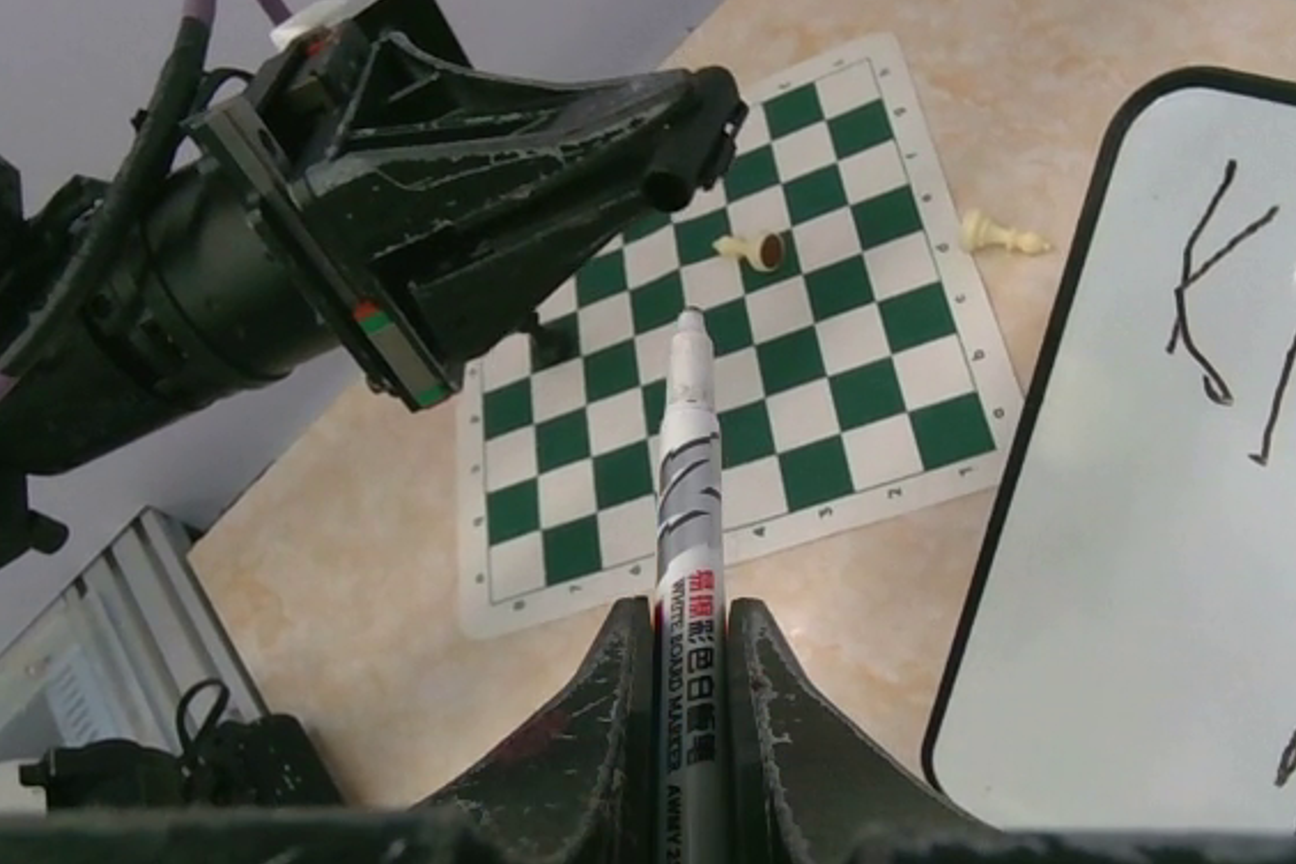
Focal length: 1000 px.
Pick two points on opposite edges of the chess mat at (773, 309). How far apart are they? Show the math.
Actual span ≈ 34.3 cm
Edges: (446, 408), (969, 250)
Apparent span = sqrt((969 - 446)^2 + (408 - 250)^2) = 546 px
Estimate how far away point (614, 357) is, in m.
0.616
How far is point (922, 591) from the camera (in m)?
0.484
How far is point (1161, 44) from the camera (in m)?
0.559
